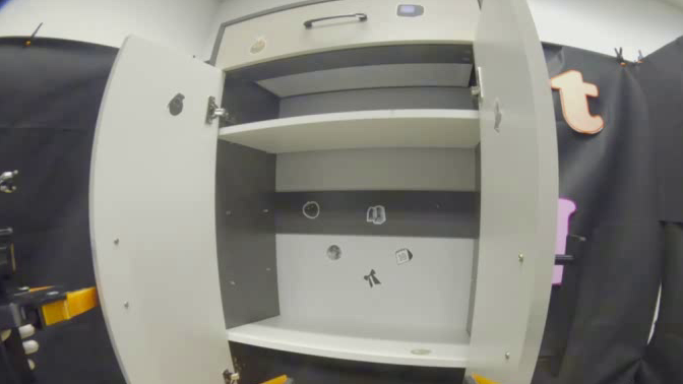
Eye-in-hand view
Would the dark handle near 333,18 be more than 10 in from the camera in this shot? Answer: yes
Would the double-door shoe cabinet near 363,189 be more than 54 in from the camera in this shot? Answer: no
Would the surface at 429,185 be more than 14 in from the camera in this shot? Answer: yes
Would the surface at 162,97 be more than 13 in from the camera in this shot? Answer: yes
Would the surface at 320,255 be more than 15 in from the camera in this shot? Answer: yes
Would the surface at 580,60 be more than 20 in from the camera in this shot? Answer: yes
